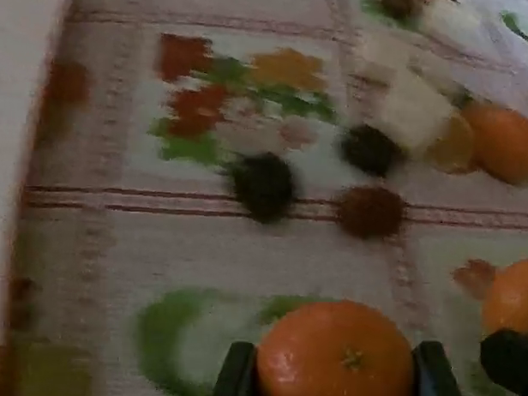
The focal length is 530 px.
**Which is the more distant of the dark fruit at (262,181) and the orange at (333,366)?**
the dark fruit

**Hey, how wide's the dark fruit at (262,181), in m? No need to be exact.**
0.02 metres

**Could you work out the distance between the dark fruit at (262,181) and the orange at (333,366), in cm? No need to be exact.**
11 centimetres

